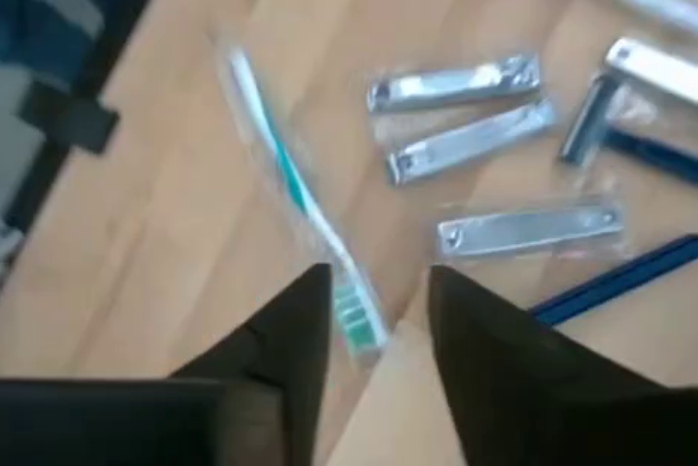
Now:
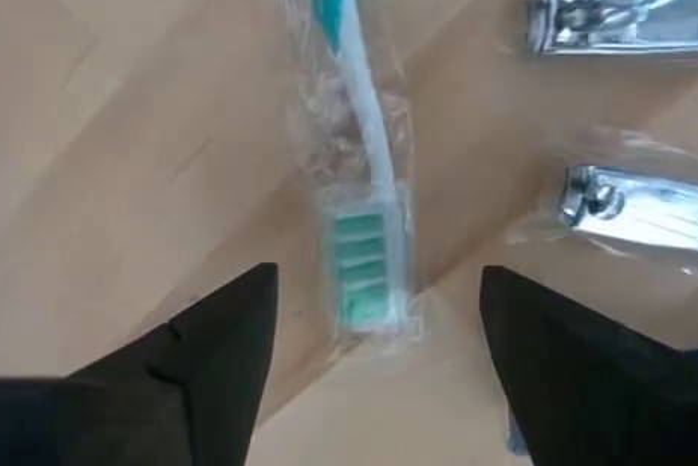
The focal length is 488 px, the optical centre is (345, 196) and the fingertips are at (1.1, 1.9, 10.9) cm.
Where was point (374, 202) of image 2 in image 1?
[351, 280]
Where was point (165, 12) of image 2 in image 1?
[227, 223]
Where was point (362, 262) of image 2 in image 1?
[351, 311]
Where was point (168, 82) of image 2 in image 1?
[237, 253]
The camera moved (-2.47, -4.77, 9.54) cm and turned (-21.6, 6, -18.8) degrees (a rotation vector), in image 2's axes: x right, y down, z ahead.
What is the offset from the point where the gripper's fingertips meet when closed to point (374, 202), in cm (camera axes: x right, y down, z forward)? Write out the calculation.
In image 1: (351, 280)
Lens distortion: small
Without the rotation = (351, 280) rotated by (21.6, -6, 18.8) degrees = (303, 86)
Disparity in y = 86 - 202 = -116 px
Pixels from centre = 86 - 196 = -110 px
Depth = (focal length × move down - pixels from centre × move ahead) / disparity = (488 × (-4.77) - (-110) × 9.54) / (-116) = (-2327.76 - (-1049.4)) / (-116) = -1278.36 / (-116) = 11.0 cm
Right of the camera = (x - centre x) × depth / focal length = (374 - 345) × 11.0 / 488 = 0.7 cm
Down from the camera = (y - centre y) × depth / focal length = (202 - 196) × 11.0 / 488 = 0.1 cm
From the fingertips = (right, down, depth) - fingertips = (0.7, 0.1, 11.0) - (1.1, 1.9, 10.9) = (-0.4, -1.8, 0.1) cm
Between the fingers? maybe
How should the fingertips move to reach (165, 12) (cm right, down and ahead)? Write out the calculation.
In image 1: (227, 223)
Lens distortion: small, but the shift is too small to rely on once the turn is undone
Estimated depth ≈ 10.7 cm
Right of the camera = (x - centre x) × depth / focal length = (165 - 345) × 10.7 / 488 = -3.9 cm
Down from the camera = (y - centre y) × depth / focal length = (12 - 196) × 10.7 / 488 = -4.0 cm
From the fingertips = (right, down, depth) - fingertips = (-3.9, -4.0, 10.7) - (1.1, 1.9, 10.9) = (-5.0, -5.9, -0.2) cm
Between the fingers? no
